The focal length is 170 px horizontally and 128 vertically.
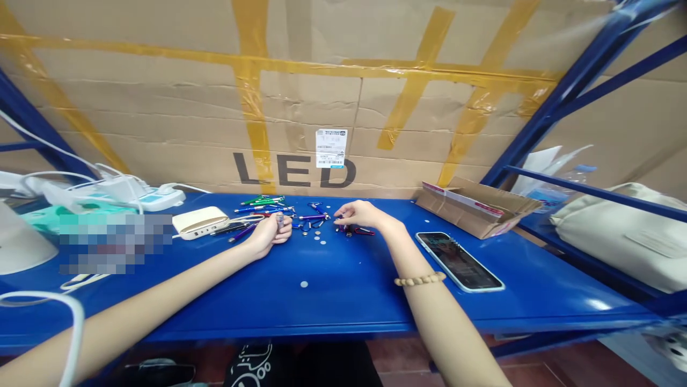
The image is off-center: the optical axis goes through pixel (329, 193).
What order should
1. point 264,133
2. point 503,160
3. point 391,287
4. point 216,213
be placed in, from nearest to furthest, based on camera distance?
point 391,287 < point 216,213 < point 264,133 < point 503,160

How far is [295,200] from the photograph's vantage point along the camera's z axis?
1.660 feet

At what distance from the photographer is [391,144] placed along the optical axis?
430 mm

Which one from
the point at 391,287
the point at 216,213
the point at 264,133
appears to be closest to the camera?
the point at 391,287

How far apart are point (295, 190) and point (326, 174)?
0.371ft

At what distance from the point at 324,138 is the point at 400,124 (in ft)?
0.605

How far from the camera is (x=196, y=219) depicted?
0.346m

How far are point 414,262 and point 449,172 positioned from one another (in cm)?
41.6

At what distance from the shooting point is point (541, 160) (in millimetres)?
461

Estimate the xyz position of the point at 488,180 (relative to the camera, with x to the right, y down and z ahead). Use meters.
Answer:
(0.488, -0.055, 0.520)

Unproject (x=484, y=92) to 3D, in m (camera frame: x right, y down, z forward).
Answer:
(0.333, -0.290, 0.364)

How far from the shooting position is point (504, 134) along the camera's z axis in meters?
0.436

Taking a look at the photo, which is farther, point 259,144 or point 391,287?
point 259,144

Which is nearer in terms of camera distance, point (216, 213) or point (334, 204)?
point (216, 213)

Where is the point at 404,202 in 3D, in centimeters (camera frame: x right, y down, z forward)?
(24.1, 3.7, 54.4)

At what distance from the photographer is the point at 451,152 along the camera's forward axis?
0.459m

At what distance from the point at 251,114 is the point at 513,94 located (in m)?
0.579

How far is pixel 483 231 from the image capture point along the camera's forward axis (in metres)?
0.373

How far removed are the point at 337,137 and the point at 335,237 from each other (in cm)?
30.9

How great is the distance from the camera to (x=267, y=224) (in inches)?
11.60

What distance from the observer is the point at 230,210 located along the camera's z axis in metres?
0.435

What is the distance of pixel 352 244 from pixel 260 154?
14.59 inches

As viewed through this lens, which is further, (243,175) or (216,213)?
(243,175)
